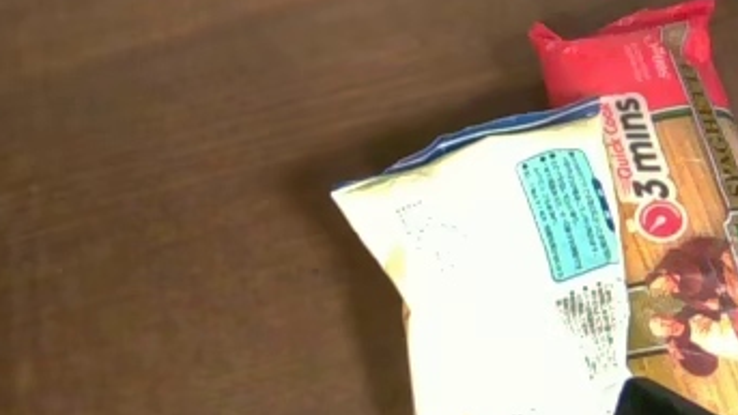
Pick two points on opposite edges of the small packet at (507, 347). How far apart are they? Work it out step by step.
Real size ≈ 9.5 cm
Edges: (411, 364), (628, 326)
Apparent size = √((628 − 411)² + (364 − 326)²) = 220 px
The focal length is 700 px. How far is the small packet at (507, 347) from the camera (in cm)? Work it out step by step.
Depth = focal length × real size ÷ apparent size = 700 × 9.5 ÷ 220 = 30.2 cm
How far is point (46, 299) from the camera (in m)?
0.387
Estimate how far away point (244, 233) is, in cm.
38.4
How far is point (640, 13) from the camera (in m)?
0.364
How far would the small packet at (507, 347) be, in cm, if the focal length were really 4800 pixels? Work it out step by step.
Depth = focal length × real size ÷ apparent size = 4800 × 9.5 ÷ 220 = 207.3 cm
